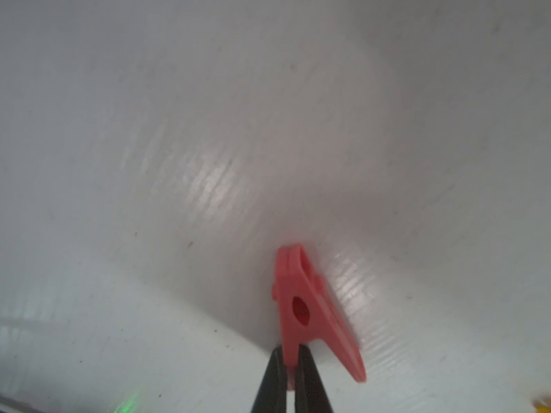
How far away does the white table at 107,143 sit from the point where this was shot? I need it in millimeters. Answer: Around 60 millimeters.
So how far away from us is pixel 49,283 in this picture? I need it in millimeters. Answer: Around 83 millimeters.
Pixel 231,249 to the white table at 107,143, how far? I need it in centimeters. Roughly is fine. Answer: Around 4 centimeters.
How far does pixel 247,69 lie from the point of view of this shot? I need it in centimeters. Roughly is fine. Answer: Around 5 centimeters.
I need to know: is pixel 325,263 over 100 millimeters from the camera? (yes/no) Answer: No.
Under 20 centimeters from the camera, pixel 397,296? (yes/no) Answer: Yes.
